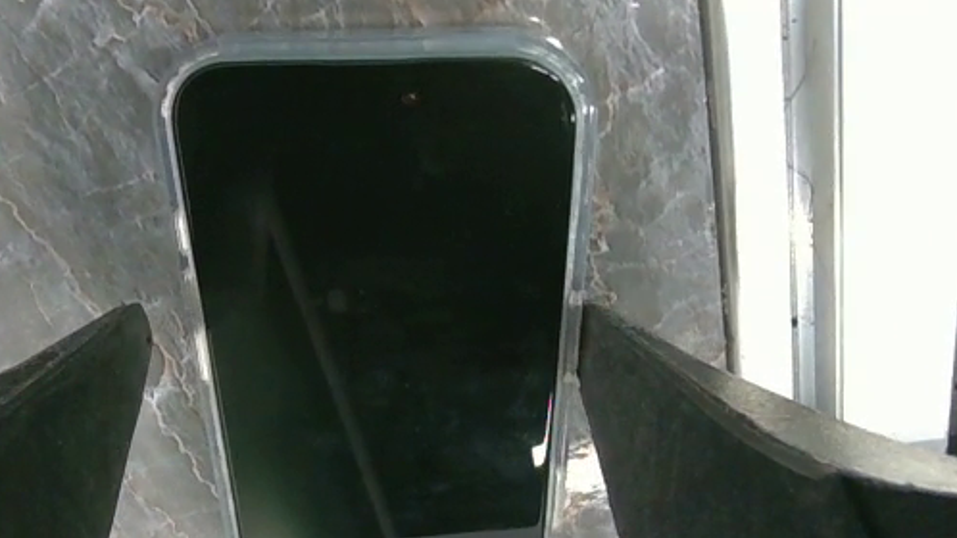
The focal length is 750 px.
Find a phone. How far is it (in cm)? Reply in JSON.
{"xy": [381, 191], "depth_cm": 13.5}
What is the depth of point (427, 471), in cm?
15.9
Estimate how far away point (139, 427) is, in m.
0.175
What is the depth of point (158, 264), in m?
0.157
